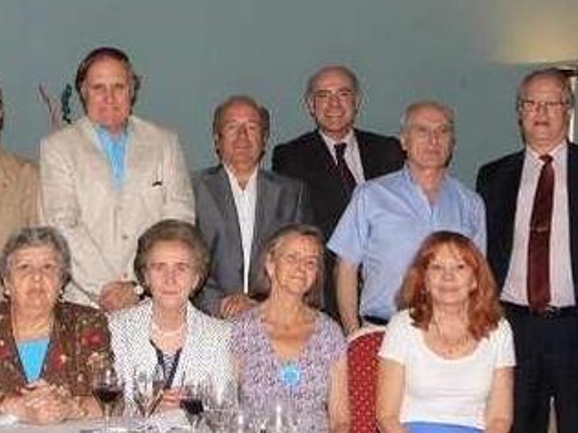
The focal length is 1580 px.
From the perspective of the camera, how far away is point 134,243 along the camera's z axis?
526 centimetres

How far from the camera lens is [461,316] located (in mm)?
4139

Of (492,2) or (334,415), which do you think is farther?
(492,2)

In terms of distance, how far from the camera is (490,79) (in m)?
7.00

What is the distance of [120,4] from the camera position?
658 cm

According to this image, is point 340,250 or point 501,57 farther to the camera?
point 501,57

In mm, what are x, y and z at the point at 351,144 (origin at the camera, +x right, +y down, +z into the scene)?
(232, -271, 5940)

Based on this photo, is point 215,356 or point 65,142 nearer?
point 215,356

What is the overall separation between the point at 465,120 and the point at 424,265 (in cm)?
292

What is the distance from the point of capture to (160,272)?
4165mm

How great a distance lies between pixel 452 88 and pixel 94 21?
5.24 feet

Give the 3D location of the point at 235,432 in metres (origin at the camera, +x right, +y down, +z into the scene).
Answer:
(-0.10, 0.40, 2.91)

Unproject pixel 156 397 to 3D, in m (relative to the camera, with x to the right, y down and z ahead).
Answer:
(-0.30, 0.41, 3.56)

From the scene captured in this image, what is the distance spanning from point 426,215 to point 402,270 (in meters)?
0.20

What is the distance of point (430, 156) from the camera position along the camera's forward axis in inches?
210

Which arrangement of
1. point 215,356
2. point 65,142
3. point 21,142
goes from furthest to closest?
1. point 21,142
2. point 65,142
3. point 215,356

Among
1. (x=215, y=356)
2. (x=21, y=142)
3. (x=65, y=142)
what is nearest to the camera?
(x=215, y=356)

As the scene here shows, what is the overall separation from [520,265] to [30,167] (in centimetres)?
169

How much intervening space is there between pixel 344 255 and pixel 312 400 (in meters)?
1.33

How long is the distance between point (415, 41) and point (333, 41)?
376 millimetres

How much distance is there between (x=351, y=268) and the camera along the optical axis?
5.42m

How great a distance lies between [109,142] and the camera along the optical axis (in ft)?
17.3

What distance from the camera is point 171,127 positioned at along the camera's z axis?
21.8 ft
